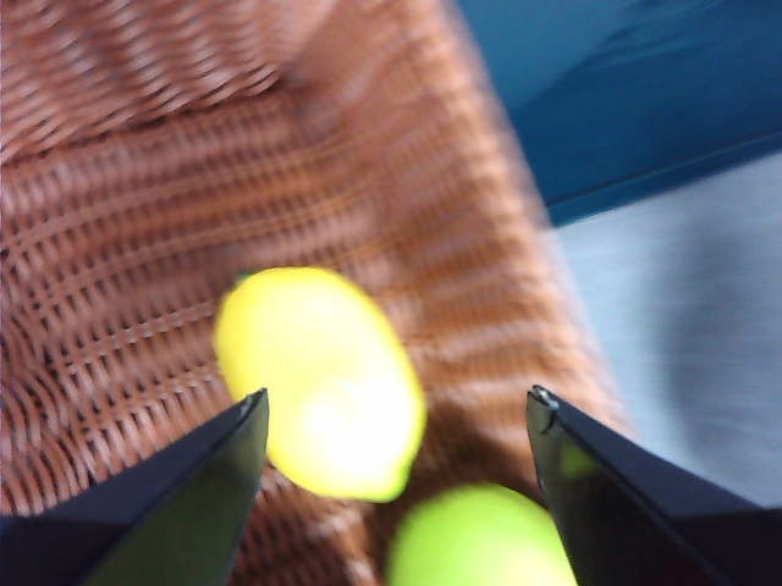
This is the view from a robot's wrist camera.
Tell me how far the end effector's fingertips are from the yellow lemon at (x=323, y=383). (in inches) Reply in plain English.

1.4 inches.

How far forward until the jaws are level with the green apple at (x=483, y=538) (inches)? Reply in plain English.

Looks like 0.5 inches.

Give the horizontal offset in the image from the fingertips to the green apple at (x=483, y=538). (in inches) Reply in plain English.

1.0 inches to the right, roughly.

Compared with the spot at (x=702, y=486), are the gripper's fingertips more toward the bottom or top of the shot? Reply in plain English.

The gripper's fingertips are nearer the top of the shot than the spot at (x=702, y=486).

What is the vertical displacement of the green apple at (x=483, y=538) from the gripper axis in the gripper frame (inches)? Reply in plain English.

Approximately 2.1 inches down.

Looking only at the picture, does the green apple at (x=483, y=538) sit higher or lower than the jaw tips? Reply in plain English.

The green apple at (x=483, y=538) is lower in the picture.

